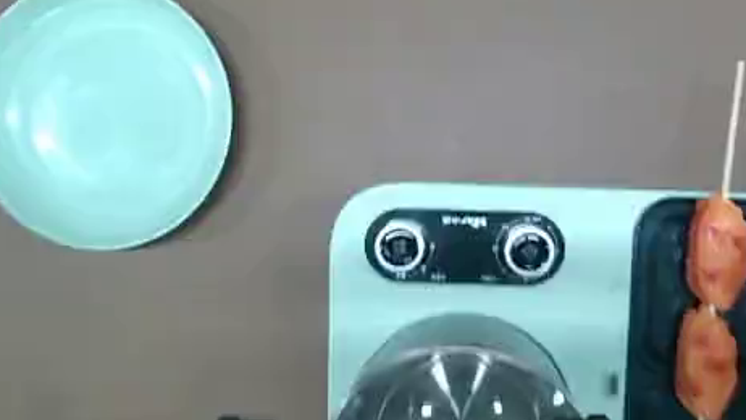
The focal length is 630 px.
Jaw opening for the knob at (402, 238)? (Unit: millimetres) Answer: It measures about 35 millimetres.
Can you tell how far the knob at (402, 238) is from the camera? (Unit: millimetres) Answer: 427 millimetres.
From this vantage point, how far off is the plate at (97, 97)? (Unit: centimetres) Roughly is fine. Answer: Approximately 48 centimetres.
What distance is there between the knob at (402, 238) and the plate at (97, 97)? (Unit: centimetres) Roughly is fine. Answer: It comes to 27 centimetres.
